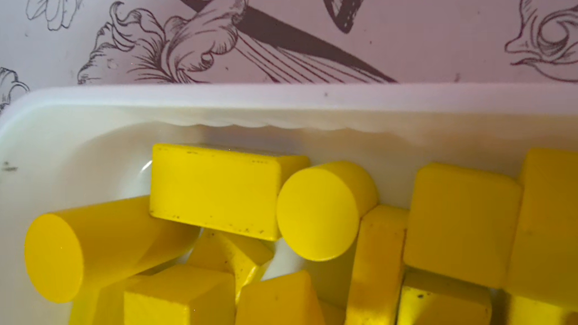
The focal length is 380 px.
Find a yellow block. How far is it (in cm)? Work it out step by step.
Location: (215, 189)
Edge pixels: (224, 231), (231, 150)
Size in pixels = sqrt((231 - 224)^2 + (231 - 150)^2) = 81 px
True size ≈ 2.8 cm
Depth = focal length * true size / size in pixels = 380 * 2.8 / 81 = 13.1 cm
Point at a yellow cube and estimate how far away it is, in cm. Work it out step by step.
Location: (467, 203)
Edge pixels: (452, 276), (472, 169)
Size in pixels = sqrt((472 - 452)^2 + (276 - 169)^2) = 109 px
True size ≈ 3.1 cm
Depth = focal length * true size / size in pixels = 380 * 3.1 / 109 = 10.8 cm
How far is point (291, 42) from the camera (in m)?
0.16
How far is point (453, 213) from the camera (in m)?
0.11
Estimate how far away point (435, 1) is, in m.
0.14
